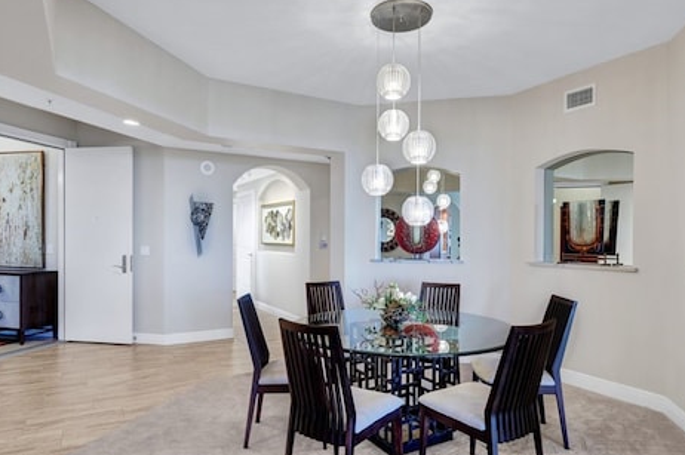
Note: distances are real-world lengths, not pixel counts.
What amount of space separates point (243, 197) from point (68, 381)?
6003 mm

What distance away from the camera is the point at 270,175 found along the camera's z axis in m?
8.36

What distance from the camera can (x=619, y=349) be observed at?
144 inches

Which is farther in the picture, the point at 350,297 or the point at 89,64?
the point at 350,297

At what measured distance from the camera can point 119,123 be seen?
4.28m

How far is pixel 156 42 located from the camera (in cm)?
354

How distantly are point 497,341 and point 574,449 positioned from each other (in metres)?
0.86

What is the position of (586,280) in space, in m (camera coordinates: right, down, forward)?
(2.07, 0.46, 3.89)

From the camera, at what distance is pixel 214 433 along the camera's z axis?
9.94 feet

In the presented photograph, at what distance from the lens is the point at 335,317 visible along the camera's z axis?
11.2 feet

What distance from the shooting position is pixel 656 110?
3.47 metres

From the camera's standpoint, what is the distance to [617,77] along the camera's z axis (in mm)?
3727

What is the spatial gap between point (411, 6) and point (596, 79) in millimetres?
1955

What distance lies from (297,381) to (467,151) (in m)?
3.24

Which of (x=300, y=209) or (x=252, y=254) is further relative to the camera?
(x=252, y=254)

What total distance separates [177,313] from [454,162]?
368 centimetres

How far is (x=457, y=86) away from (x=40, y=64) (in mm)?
3272

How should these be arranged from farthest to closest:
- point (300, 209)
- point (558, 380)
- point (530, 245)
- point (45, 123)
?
1. point (300, 209)
2. point (45, 123)
3. point (530, 245)
4. point (558, 380)

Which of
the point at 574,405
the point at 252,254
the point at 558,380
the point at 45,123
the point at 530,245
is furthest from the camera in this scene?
the point at 252,254

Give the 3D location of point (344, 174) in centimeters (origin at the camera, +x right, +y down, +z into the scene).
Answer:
(3, -56, 500)

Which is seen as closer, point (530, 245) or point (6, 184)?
point (530, 245)

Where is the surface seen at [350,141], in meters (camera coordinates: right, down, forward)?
(0.09, -0.91, 5.01)

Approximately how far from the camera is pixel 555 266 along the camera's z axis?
4135 mm
